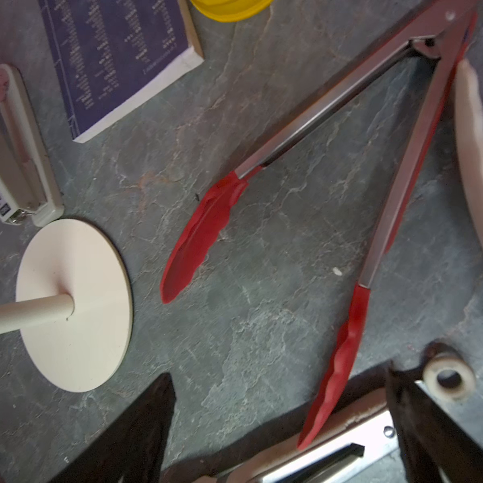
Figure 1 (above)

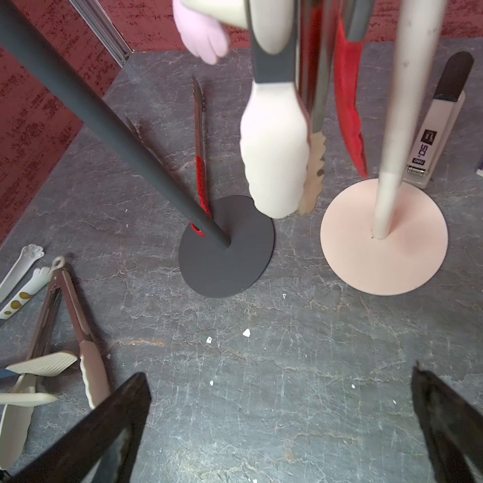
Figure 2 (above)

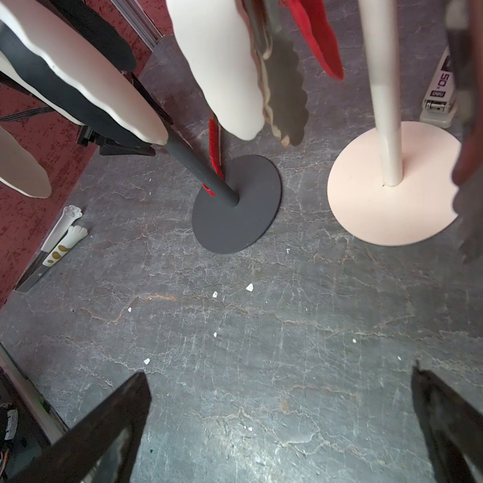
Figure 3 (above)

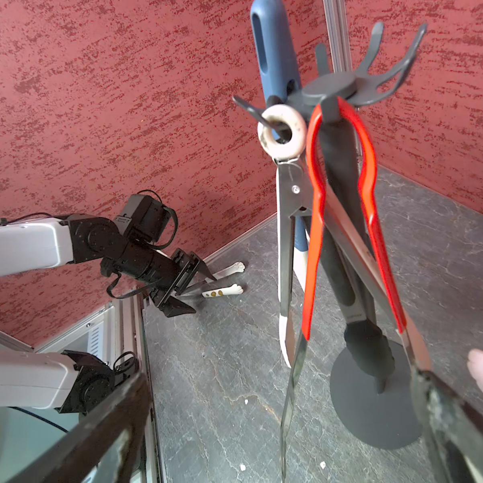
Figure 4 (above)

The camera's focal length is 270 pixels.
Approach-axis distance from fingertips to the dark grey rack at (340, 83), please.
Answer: 84 mm.
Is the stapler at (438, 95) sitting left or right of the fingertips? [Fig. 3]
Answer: Right.
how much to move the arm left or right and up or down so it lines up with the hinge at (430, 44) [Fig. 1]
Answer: Right by 77 mm, up by 108 mm.
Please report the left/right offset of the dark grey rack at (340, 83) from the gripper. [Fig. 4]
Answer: Right by 29 mm.
